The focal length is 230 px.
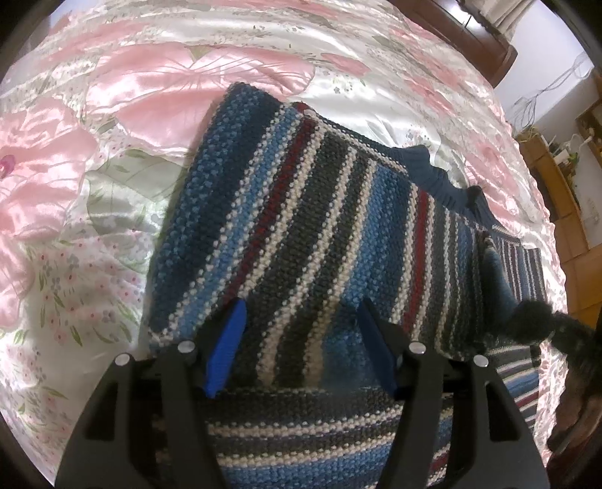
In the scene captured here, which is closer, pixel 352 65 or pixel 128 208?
pixel 128 208

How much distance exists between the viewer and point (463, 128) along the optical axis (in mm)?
352

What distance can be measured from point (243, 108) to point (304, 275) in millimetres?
106

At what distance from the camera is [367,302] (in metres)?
0.111

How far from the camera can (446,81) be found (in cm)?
44.3

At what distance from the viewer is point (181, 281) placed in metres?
0.090

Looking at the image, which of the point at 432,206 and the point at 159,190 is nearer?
the point at 159,190

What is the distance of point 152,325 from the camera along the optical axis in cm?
8.0

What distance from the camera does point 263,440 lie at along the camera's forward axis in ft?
0.244

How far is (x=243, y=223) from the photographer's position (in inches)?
4.36

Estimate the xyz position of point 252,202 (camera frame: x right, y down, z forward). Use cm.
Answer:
(-2.5, -2.3, 11.5)

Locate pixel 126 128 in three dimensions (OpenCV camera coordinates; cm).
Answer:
(-10.9, -7.4, 9.8)

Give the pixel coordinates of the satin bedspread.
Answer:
[94,113]

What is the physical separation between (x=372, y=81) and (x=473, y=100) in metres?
0.618

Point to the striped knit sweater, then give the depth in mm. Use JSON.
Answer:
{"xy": [301, 240], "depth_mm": 123}

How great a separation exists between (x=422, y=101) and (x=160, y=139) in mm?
404

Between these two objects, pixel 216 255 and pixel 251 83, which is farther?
pixel 251 83

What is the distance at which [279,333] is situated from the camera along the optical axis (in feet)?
0.348

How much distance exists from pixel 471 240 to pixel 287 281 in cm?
19.8

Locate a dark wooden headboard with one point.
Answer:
(470, 33)
